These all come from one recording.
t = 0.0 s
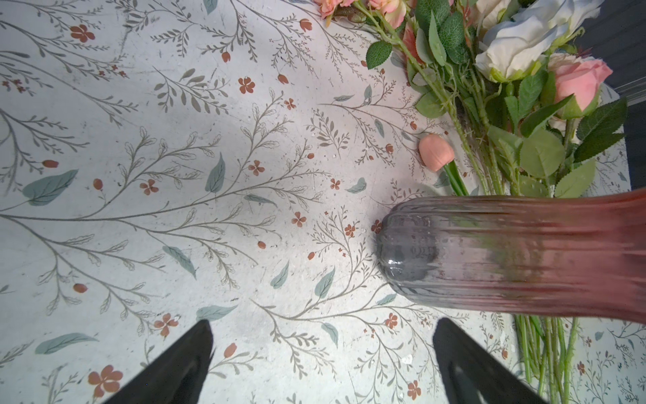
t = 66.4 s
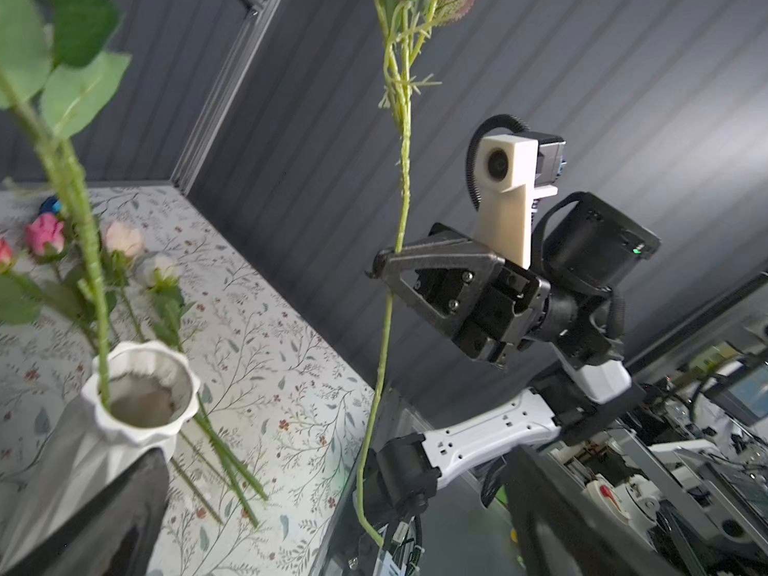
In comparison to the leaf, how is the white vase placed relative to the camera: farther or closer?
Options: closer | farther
farther
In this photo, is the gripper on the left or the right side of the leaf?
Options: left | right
right
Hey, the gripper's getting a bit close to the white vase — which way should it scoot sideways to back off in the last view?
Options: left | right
right
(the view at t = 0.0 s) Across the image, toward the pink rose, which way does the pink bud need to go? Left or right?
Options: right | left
right
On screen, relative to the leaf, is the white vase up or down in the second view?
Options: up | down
down
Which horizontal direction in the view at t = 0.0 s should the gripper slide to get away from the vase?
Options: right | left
left
